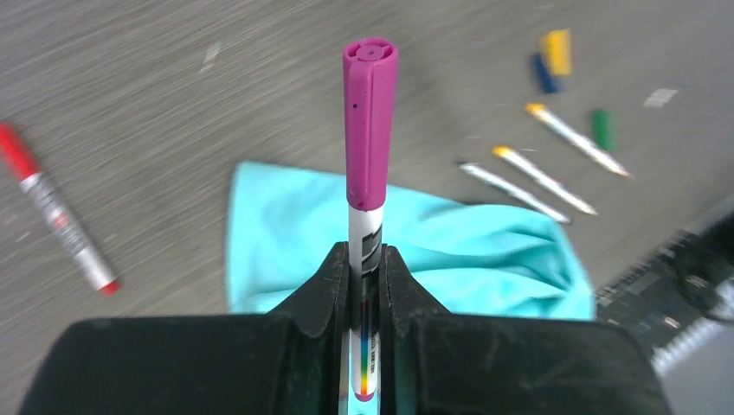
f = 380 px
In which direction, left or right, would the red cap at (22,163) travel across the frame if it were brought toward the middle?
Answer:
right
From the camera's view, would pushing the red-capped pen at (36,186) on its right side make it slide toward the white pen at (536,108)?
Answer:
no
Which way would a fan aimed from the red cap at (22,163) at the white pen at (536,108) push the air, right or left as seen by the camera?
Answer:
right
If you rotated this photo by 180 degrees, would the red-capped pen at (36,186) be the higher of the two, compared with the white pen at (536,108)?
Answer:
yes
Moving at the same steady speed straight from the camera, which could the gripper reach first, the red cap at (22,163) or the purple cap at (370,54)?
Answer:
the purple cap
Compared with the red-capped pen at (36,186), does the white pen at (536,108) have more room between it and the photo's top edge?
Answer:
no
